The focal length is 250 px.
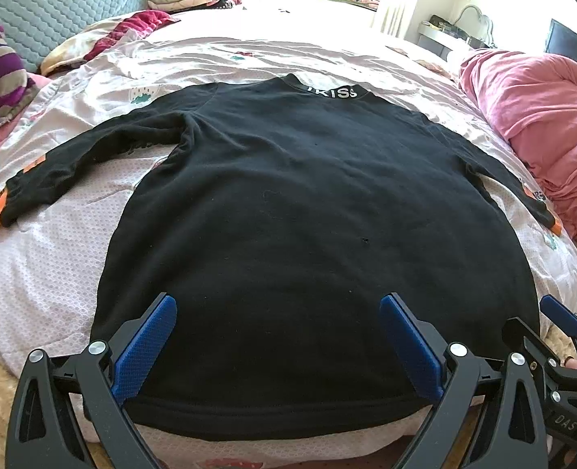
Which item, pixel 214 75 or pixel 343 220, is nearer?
pixel 343 220

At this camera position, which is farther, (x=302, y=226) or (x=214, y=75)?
(x=214, y=75)

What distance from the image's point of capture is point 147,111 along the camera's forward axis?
0.27m

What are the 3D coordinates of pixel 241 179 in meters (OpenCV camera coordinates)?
(-0.040, -0.046, 0.204)

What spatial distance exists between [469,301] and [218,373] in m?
0.21

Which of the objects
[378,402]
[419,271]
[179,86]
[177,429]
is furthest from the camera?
[179,86]

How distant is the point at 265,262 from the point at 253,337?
1.99 inches

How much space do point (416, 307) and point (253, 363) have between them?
12.4 centimetres

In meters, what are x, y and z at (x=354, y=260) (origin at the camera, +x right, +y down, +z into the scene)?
(0.049, 0.019, 0.180)

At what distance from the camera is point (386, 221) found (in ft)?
0.69

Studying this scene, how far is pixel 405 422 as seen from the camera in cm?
12.6

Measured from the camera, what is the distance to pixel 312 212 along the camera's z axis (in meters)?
0.20

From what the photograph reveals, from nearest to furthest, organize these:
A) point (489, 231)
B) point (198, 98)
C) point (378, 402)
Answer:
point (378, 402)
point (489, 231)
point (198, 98)

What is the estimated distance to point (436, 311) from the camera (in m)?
0.17

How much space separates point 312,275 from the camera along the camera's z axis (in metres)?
0.17

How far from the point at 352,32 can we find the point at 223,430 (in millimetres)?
1557

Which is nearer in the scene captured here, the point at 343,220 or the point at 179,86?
the point at 343,220

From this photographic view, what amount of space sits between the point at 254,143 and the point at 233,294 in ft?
0.56

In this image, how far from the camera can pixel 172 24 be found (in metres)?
0.77

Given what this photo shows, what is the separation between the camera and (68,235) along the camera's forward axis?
155 mm

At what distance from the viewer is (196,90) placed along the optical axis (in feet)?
1.01

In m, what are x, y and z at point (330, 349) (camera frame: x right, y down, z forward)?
(0.027, 0.071, 0.142)

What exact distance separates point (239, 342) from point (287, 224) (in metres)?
0.09
